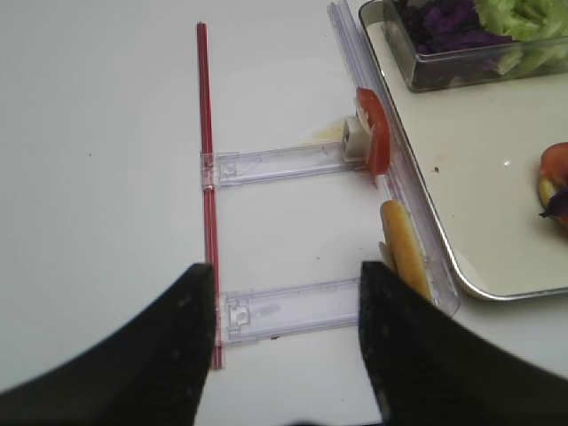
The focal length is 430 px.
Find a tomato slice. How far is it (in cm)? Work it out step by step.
Position in the image: (379, 155)
Endpoints: (369, 90), (383, 173)
Apparent size = √((383 − 369)² + (173 − 90)²) = 84 px
Real size ≈ 7.5 cm
Distance from the camera = focal length × real size / apparent size = 430 × 7.5 / 84 = 38.4 cm
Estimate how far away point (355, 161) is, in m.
0.404
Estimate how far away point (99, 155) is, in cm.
42.6
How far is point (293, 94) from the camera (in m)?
0.463
